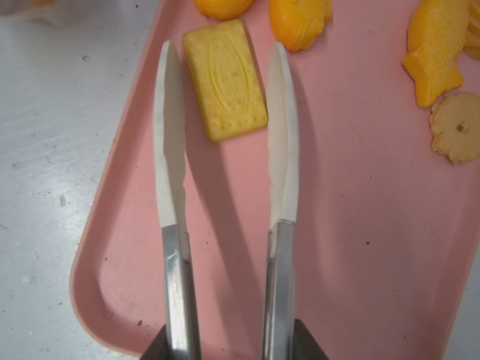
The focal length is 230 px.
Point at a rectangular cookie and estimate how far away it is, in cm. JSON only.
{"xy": [224, 85], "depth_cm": 12.9}
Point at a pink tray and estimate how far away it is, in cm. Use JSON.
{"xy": [352, 239], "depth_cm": 14.5}
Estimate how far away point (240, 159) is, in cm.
13.8
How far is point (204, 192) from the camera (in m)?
0.136
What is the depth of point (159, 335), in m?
0.083
